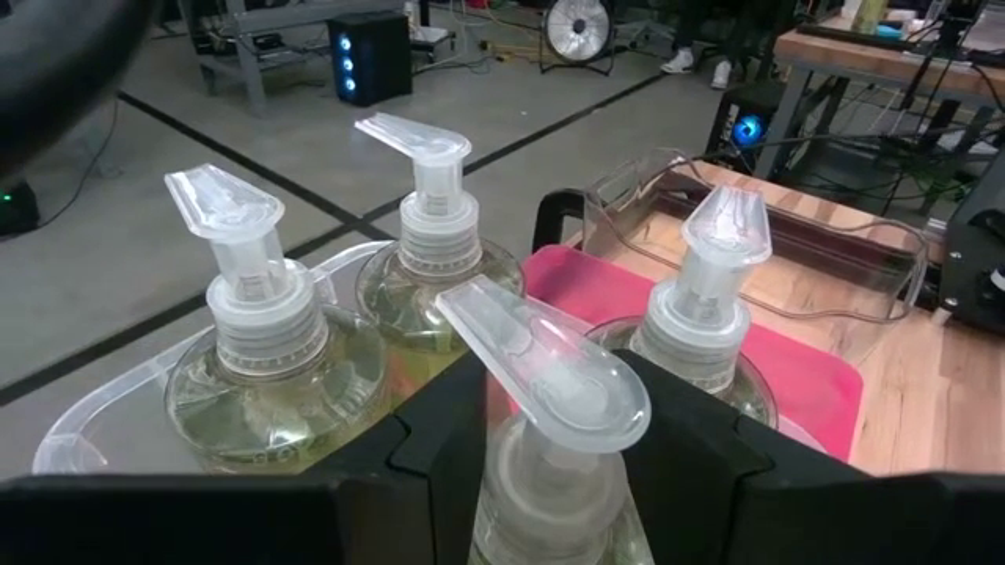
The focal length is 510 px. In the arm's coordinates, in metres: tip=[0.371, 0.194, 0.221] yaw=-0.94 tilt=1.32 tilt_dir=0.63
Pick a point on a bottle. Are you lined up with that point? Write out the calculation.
Bottle: at (277, 383)
Where the gripper would land if lowered vertically: (552, 376)
Error right in the image ~ -0.072 m
Error up in the image ~ 0.019 m
Image right, in the arm's axes = (cos(yaw), sin(yaw)) = (cos(-0.94), sin(-0.94)) = (0.590, -0.808)
Image up, in the arm's axes = (-sin(yaw), cos(yaw)) = (0.808, 0.590)
Move = error right * image right + error up * image up = -0.072 * (0.590, -0.808) + 0.019 * (0.808, 0.590) = (-0.027, 0.069) m
New position = tip + move = (0.371, 0.194) + (-0.027, 0.069) = (0.344, 0.263) m
Length of the move = sqrt((-0.027)**2 + 0.069**2) = 0.074 m
Lined up (within 0.02 m)? 0.074 >= 0.02, so no
